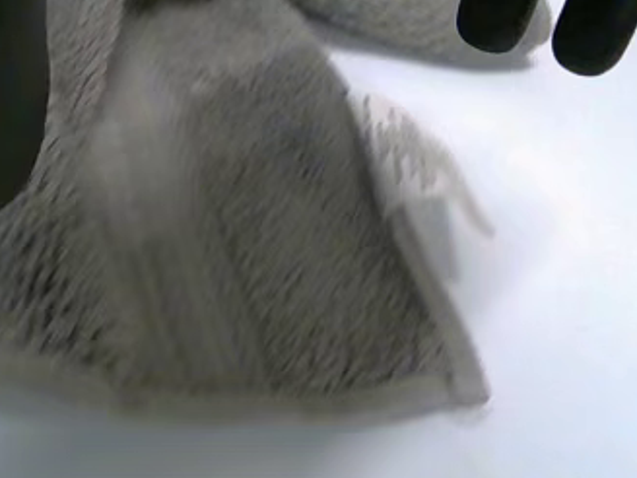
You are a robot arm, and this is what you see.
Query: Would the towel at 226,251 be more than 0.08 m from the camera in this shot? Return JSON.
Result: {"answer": true}
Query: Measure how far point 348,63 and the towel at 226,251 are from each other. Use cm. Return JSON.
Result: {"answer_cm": 11.2}
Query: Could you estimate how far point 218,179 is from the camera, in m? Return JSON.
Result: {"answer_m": 0.207}
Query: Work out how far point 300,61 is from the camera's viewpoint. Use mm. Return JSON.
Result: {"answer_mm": 235}
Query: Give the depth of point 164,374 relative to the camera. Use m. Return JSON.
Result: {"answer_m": 0.171}
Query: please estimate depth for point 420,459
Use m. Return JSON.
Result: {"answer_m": 0.190}
